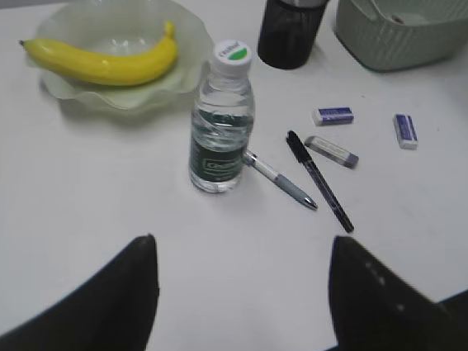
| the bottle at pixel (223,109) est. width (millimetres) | 54 |
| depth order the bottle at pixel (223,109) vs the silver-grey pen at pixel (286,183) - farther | silver-grey pen |
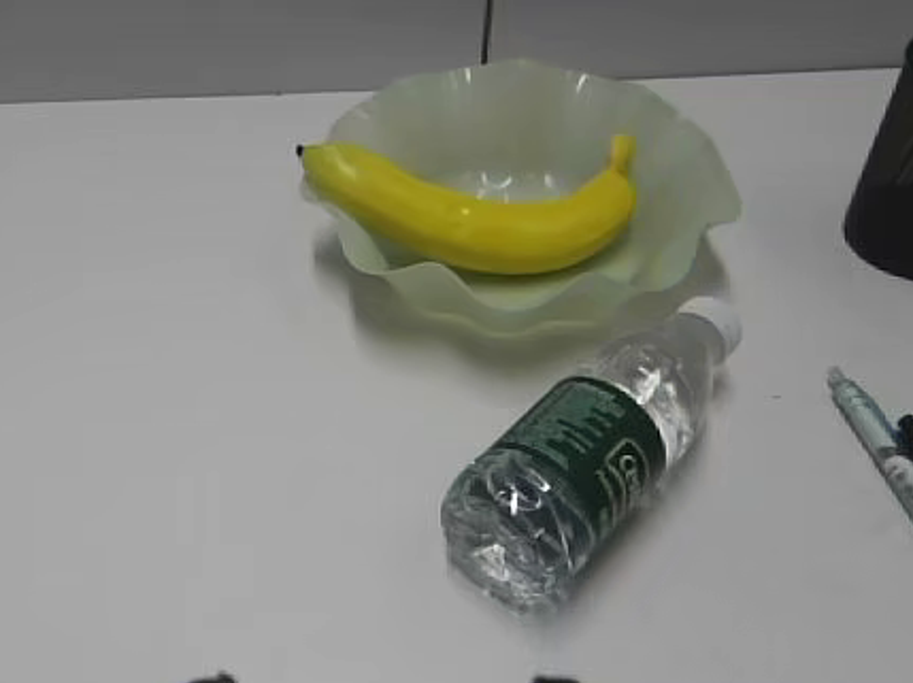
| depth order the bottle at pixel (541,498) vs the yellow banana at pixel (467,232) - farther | yellow banana |
